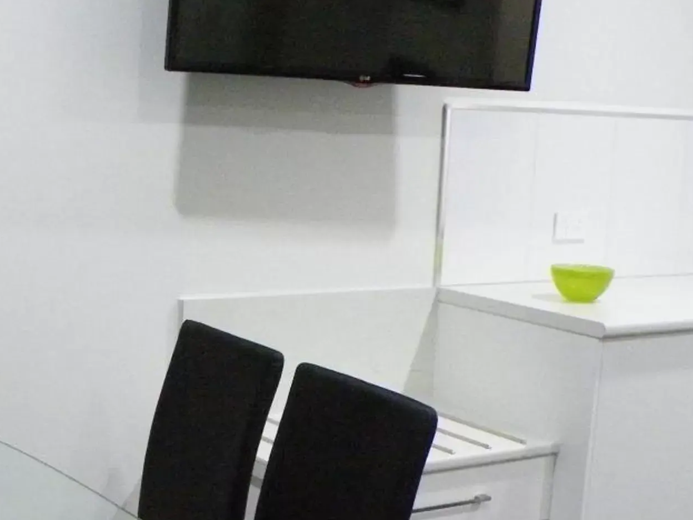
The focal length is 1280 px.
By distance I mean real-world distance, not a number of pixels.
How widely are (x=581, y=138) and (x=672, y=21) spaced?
0.49m

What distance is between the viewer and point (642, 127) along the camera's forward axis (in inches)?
152

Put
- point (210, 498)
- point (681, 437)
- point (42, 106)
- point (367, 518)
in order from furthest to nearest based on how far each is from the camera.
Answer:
point (681, 437), point (42, 106), point (210, 498), point (367, 518)

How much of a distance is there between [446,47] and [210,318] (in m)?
0.86

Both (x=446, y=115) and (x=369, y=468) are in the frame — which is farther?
(x=446, y=115)

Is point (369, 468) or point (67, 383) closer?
point (369, 468)

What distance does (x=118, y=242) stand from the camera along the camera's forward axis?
289 centimetres

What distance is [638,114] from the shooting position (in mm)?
3828

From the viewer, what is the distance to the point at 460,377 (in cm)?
341

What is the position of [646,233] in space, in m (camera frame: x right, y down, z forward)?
(0.87, -0.07, 3.92)

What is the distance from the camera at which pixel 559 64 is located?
3625 mm

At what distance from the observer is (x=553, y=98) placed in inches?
143

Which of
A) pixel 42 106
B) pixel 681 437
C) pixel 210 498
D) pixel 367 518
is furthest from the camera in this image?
pixel 681 437

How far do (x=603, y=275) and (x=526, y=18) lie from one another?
2.18ft

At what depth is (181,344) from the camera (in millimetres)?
2493

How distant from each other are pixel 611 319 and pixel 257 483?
93cm

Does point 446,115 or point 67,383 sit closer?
point 67,383

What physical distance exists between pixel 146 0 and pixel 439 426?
1268 mm

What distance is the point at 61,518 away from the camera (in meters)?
2.08

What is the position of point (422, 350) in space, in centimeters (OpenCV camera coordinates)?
(20, 24, 347)

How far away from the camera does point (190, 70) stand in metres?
2.82

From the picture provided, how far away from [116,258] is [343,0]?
2.55 feet

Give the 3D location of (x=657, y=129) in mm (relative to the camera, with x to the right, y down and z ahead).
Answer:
(884, -368, 3890)
